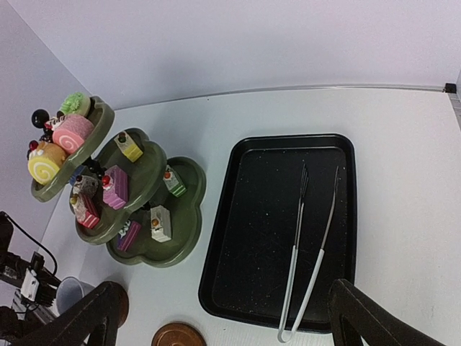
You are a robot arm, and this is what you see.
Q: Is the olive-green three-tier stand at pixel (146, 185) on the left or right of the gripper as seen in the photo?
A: Left
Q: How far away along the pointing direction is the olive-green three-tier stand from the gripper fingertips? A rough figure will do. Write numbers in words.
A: Twenty-six centimetres
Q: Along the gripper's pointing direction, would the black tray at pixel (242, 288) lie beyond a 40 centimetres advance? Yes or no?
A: No
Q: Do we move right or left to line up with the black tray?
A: Right
